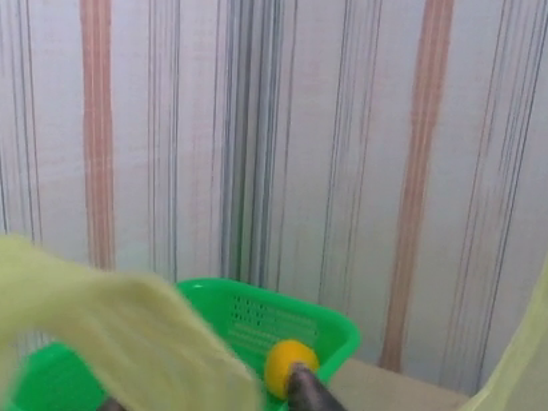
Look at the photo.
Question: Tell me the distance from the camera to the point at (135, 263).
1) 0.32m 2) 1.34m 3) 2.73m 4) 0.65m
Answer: 4

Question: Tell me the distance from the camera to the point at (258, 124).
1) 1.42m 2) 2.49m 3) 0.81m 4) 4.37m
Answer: 3

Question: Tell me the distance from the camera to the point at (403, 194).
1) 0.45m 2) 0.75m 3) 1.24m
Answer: 2

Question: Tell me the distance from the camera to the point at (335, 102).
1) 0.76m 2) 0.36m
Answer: 1

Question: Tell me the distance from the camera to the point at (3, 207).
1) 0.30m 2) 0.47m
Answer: 2

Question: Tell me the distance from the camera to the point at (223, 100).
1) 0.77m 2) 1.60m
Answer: 1

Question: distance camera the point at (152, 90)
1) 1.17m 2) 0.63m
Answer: 2

